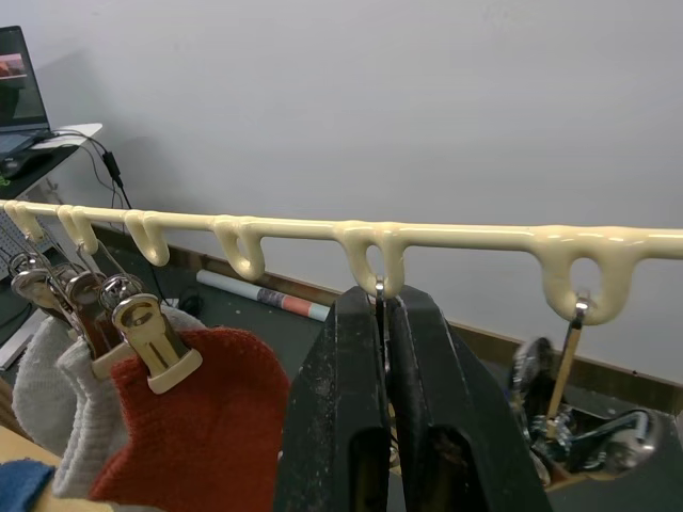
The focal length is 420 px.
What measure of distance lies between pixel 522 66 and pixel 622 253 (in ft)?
2.351

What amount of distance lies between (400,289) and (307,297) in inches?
45.34

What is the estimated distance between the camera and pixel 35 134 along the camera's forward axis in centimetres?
98.4

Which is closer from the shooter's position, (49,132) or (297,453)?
(297,453)

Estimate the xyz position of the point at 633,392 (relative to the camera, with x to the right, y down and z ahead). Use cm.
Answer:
(66.1, 31.3, 93.3)

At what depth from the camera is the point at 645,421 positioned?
24.3cm

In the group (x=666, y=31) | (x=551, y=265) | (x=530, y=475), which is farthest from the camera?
(x=666, y=31)

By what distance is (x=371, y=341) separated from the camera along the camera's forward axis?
73 mm

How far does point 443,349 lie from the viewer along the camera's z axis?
0.071 metres

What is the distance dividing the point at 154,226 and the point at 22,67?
3.898 ft

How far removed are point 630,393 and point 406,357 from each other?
1.123 m

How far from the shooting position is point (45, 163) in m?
0.893

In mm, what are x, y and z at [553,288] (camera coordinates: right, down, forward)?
(43, 7, 84)

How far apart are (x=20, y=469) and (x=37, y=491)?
0.033 metres

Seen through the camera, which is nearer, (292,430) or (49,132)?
(292,430)

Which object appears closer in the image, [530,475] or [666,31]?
[530,475]

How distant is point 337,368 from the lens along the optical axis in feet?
0.221

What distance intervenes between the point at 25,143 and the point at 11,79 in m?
0.171

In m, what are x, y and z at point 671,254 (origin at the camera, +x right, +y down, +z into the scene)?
(0.060, 0.000, 0.074)

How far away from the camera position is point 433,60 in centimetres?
72.5

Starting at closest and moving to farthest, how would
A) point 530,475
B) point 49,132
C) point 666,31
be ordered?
1. point 530,475
2. point 666,31
3. point 49,132

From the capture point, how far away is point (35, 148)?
949mm

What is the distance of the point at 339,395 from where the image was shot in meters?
0.062
